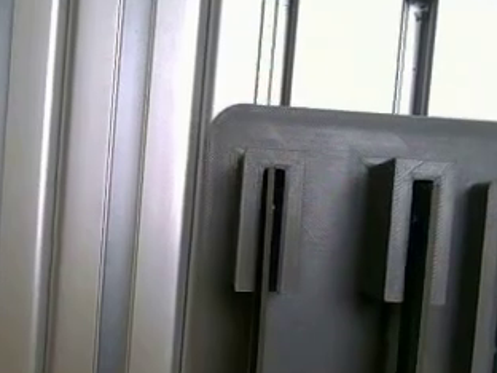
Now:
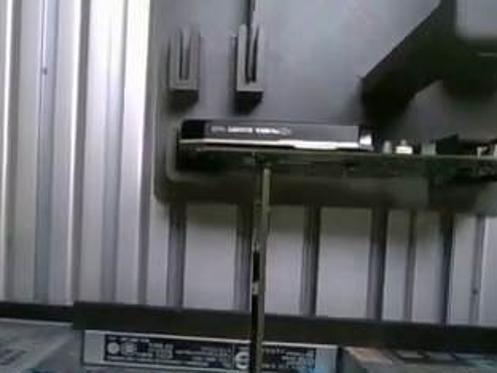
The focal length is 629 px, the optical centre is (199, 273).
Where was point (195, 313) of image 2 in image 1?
out of view
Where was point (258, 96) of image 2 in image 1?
out of view
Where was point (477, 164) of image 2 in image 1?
out of view
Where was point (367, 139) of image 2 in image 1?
out of view
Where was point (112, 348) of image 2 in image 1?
out of view
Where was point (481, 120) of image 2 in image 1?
out of view
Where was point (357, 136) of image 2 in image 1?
out of view
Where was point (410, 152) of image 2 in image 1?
out of view
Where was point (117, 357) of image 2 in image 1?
out of view
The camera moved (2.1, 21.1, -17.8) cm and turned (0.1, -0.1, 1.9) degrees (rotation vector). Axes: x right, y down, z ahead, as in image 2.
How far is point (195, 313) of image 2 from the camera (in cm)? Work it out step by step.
Same point in image 1: out of view, so can't triangulate
Estimated depth ≈ 35.4 cm
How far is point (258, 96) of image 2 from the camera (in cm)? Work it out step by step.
Same point in image 1: out of view, so can't triangulate
Estimated depth ≈ 34.5 cm
